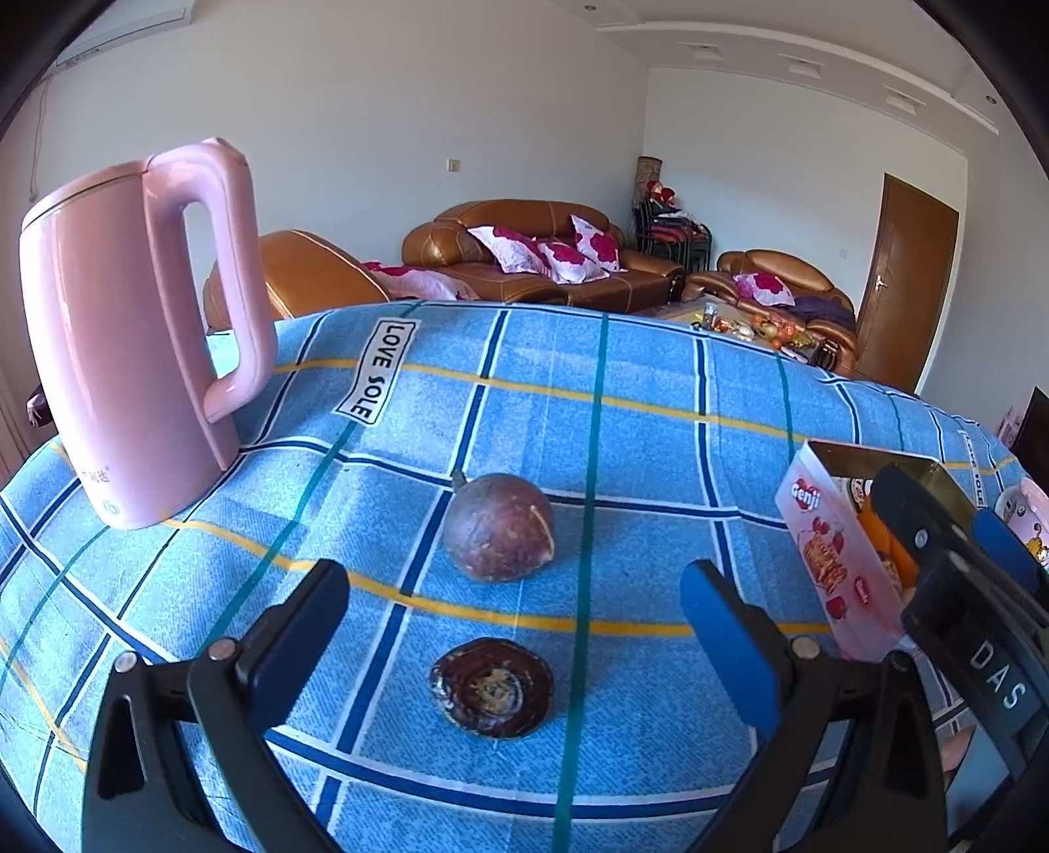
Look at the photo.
To reach the blue checked cloth at pixel [589, 407] in this image, which way should the dark brown flattened fruit at pixel [492, 687] go vertically?
Answer: up
To reach where the blue checked cloth at pixel [589, 407] sits, must the dark brown flattened fruit at pixel [492, 687] move closer to the camera or farther from the camera?
Answer: farther
Is the round purple fruit at pixel [499, 529] thinner than 3 cm in width?
Answer: no
If the robot picked up the round purple fruit at pixel [499, 529] and set it down at the blue checked cloth at pixel [589, 407], would the object move farther from the camera or closer to the camera?
Answer: farther
The round purple fruit at pixel [499, 529] remains still. In the picture, must the dark brown flattened fruit at pixel [492, 687] travel down or up to get to it?
Answer: up
